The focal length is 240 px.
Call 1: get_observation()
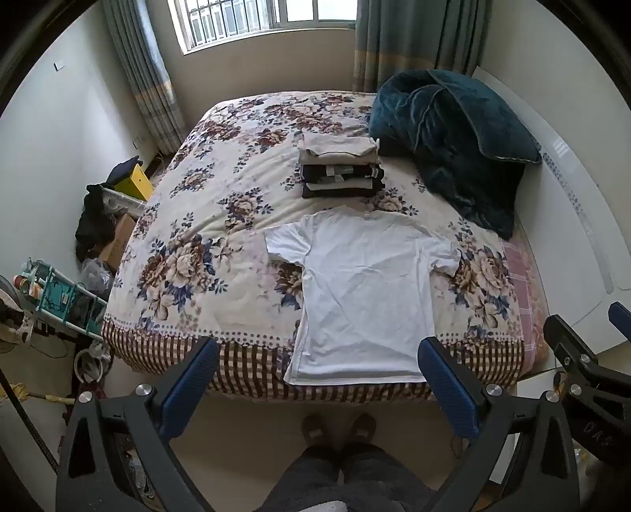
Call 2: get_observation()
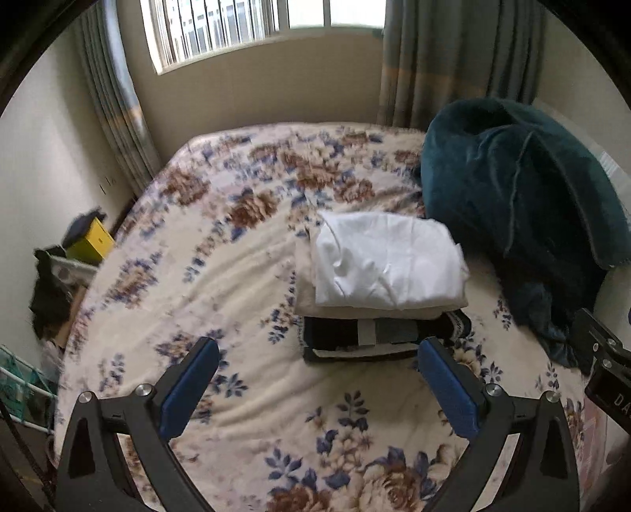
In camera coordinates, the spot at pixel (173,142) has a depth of 115.6 cm.
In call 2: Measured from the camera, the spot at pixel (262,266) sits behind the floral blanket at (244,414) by 17.7 cm.
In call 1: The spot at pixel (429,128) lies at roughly 77.4 cm from the camera.
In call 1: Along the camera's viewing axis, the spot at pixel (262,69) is 119.2 cm out.
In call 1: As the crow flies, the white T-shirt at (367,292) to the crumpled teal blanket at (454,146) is 69.5 cm.
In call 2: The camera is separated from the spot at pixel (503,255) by 42.4 cm.
